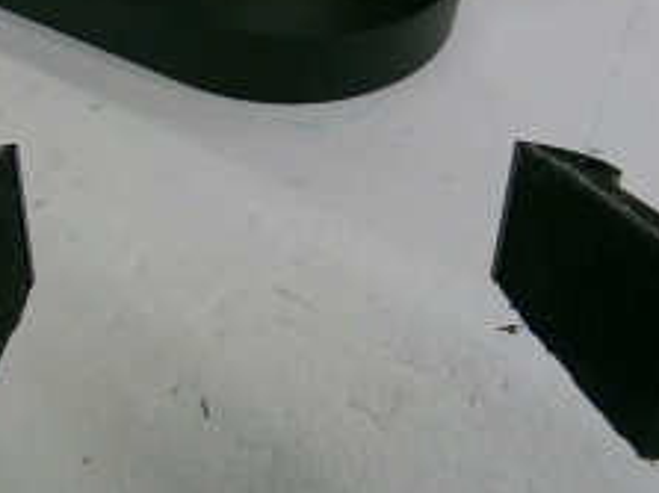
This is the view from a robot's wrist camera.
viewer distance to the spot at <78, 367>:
17 cm
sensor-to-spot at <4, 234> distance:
9 cm
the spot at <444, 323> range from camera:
19 cm
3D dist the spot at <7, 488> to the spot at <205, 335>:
6 cm
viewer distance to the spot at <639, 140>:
25 cm
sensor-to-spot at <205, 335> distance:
18 cm
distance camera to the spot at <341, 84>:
24 cm
